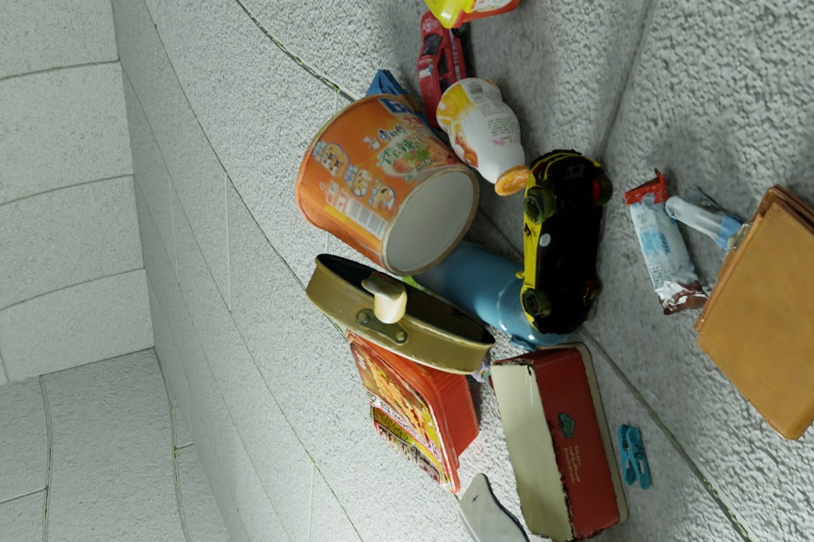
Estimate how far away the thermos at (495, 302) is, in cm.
80.9
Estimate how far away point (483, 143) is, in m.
0.72
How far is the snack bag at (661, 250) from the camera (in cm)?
60.9
